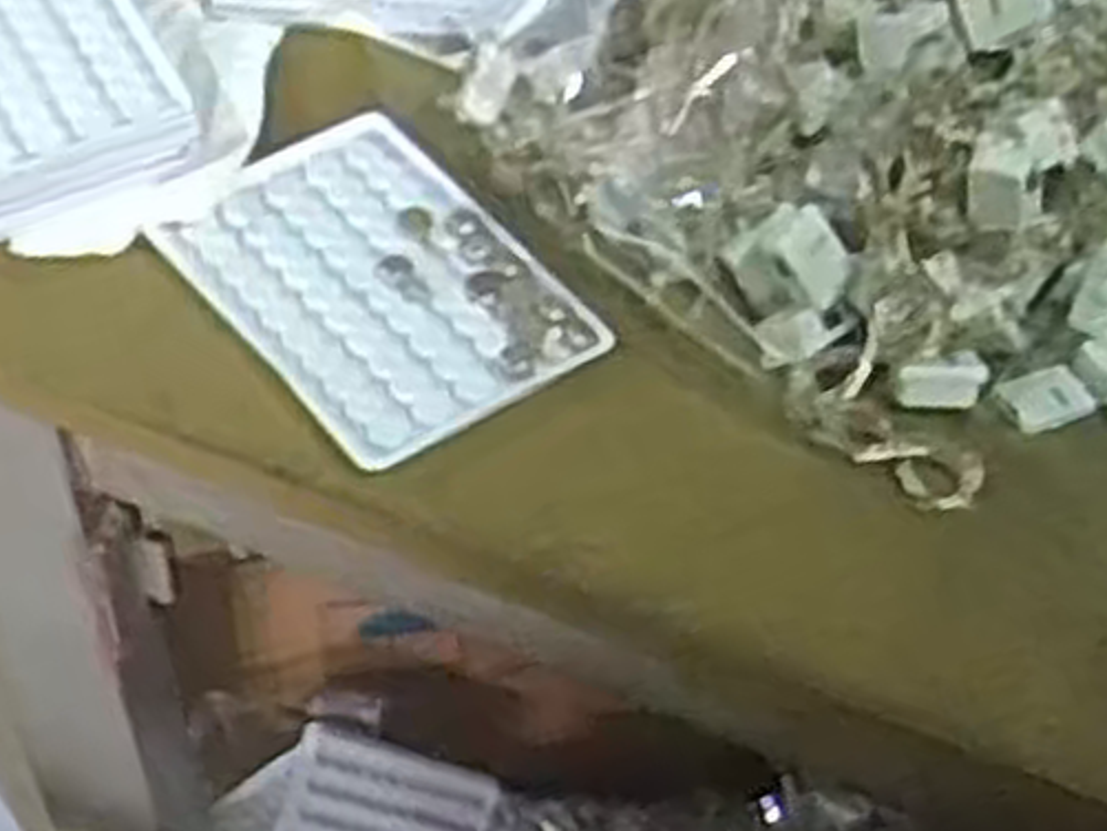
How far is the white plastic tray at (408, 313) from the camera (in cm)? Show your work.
Edges: (258, 159), (494, 417)
Actual size ~ 11.1 cm
Size in pixels = sqrt((494 - 258)**2 + (417 - 159)**2) = 350 px
Focal length ~ 1750 px
Depth = focal length * actual size / size in pixels = 1750 * 11.1 / 350 = 55.5 cm
